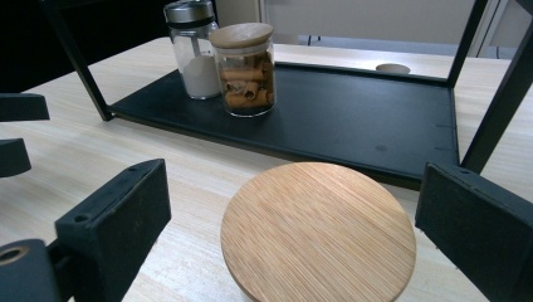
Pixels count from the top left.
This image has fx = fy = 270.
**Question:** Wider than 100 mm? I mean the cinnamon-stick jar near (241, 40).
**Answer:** No.

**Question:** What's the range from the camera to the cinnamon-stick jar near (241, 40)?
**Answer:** About 27 cm.

